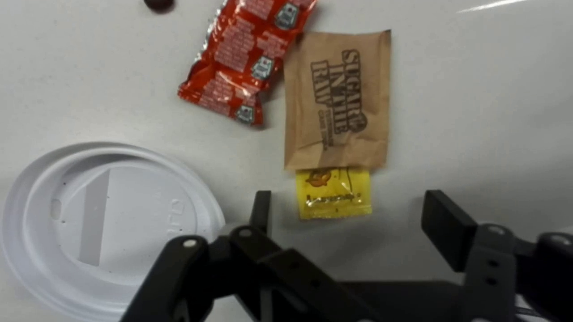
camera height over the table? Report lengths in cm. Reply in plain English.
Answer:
The camera is at 15.5 cm.
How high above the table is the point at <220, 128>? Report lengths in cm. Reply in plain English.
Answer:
It's 0.0 cm up.
